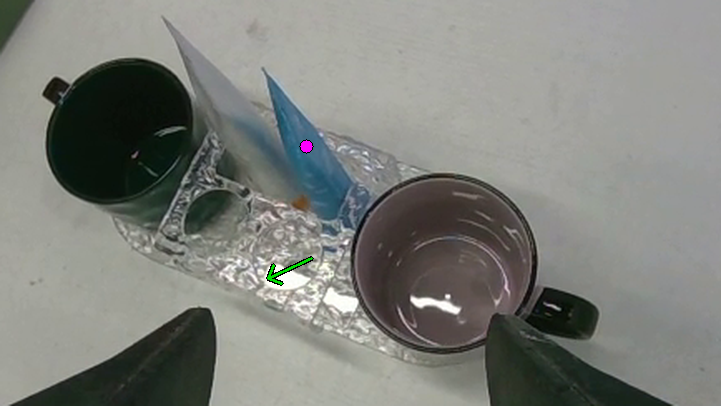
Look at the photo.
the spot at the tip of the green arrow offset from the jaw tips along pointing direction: 5in
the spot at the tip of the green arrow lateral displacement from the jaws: Left: 2in
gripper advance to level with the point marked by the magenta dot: 5in
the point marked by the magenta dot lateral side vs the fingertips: Left
